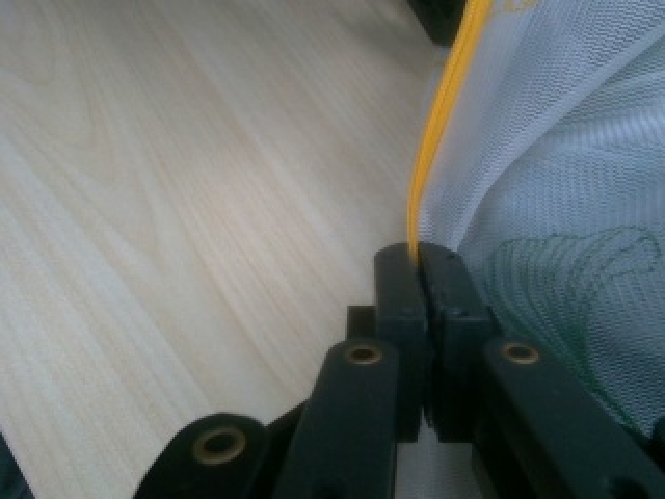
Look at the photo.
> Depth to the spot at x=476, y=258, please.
Roughly 127 mm
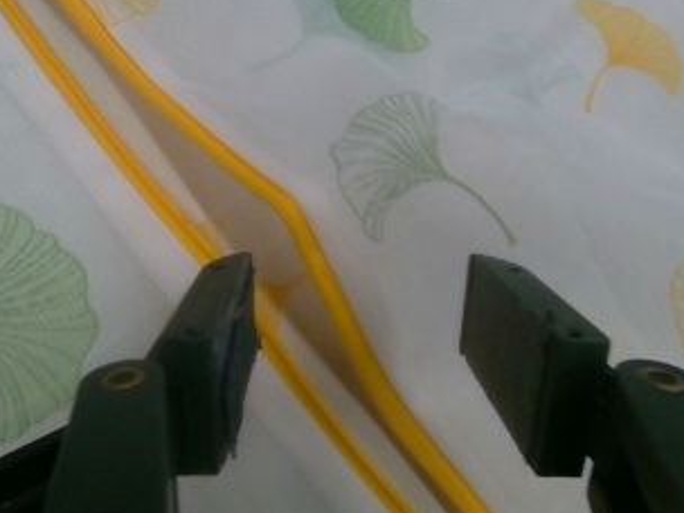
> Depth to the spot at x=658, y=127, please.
Roughly 204 mm
